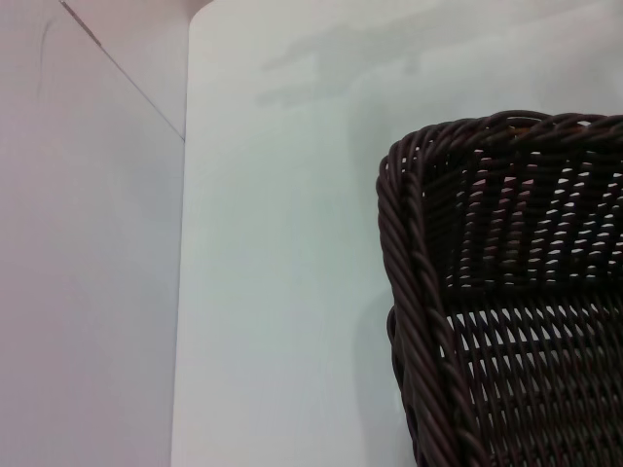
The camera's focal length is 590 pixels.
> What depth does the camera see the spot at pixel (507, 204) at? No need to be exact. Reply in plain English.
From the lens, the spot at pixel (507, 204) is about 33 centimeters away.
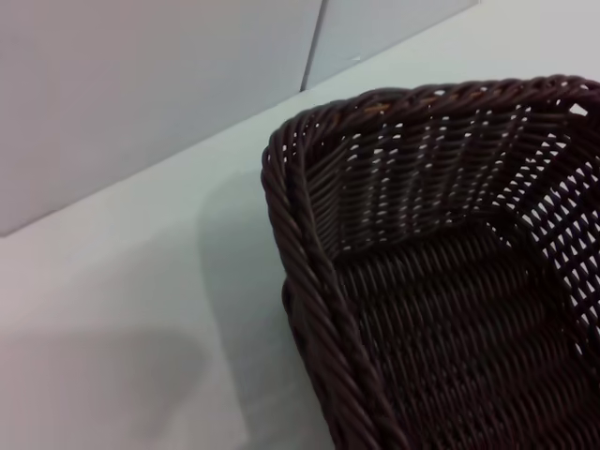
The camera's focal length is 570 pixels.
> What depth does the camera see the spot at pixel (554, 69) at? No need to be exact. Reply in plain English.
From the lens, the spot at pixel (554, 69) is about 53 centimeters away.
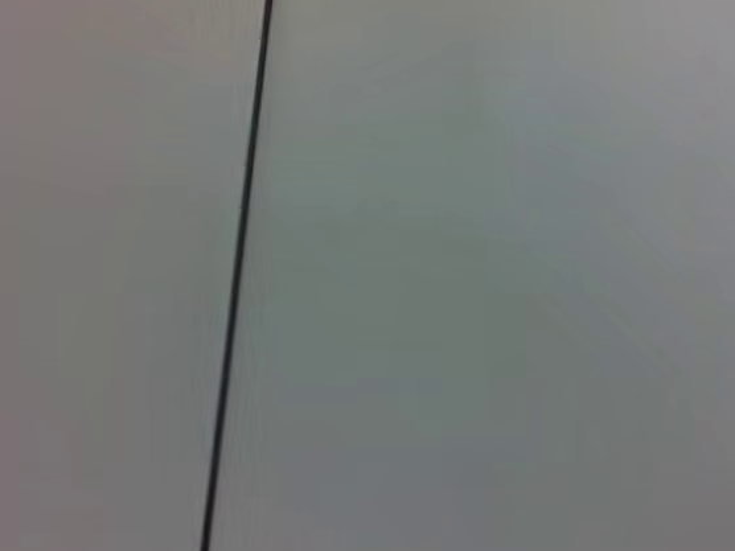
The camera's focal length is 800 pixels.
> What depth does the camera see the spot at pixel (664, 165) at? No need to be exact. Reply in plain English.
From the lens, the spot at pixel (664, 165) is about 46 centimeters away.
